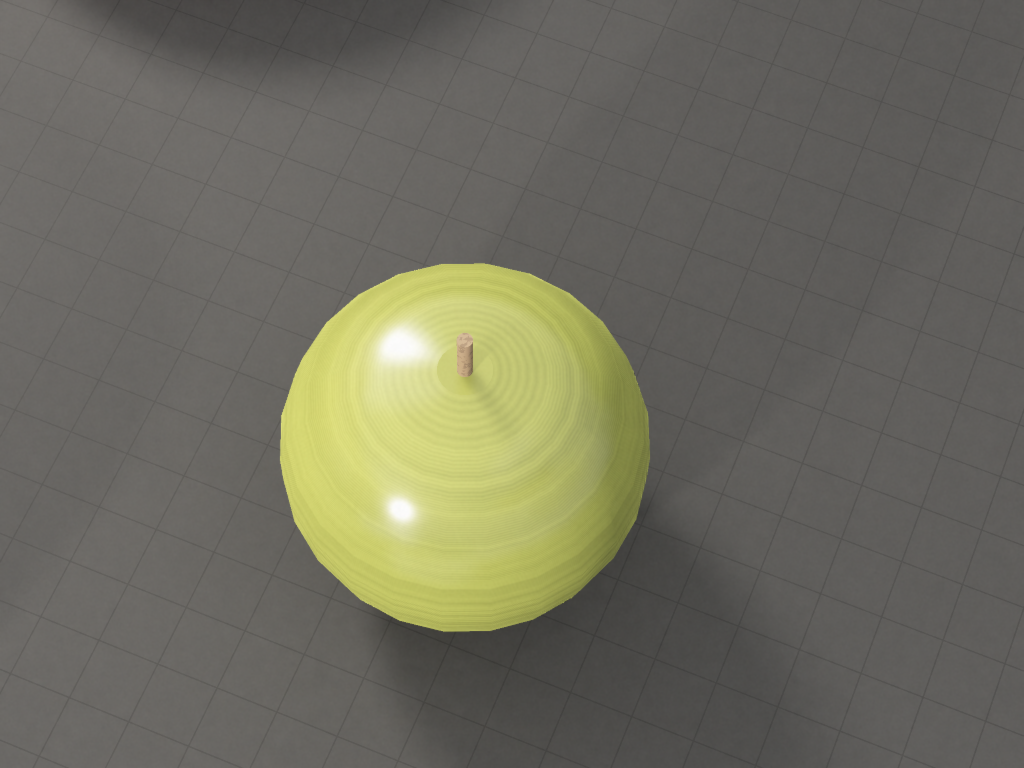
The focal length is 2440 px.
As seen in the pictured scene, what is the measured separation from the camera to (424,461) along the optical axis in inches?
14.84

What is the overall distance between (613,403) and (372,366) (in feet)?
0.128

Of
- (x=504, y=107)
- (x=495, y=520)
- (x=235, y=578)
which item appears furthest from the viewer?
(x=504, y=107)

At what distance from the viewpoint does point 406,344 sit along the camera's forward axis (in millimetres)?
384

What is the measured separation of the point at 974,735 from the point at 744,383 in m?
0.076

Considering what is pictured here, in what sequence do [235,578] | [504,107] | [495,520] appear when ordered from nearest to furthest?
[495,520], [235,578], [504,107]

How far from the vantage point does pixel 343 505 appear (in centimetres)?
38.4

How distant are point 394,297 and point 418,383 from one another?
0.019 metres

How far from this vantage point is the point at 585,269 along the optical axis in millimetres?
453

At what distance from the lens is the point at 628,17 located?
479 millimetres

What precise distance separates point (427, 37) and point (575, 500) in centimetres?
13.0

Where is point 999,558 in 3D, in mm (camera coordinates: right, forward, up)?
(86, 429, -31)

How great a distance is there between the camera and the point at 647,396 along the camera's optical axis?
17.40 inches

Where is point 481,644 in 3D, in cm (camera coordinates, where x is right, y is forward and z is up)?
(-0.5, 42.0, -4.5)

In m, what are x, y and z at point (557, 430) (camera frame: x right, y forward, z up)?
(0.007, 0.380, -0.007)

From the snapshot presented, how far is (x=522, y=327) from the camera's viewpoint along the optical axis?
0.386 m

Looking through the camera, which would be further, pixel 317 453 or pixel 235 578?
pixel 235 578

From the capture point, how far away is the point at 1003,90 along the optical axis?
47.2 cm

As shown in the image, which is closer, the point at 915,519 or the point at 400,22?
the point at 915,519

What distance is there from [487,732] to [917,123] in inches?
5.80

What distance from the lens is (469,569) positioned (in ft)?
1.253

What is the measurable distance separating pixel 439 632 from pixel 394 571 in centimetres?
4.0

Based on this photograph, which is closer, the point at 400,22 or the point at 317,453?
the point at 317,453
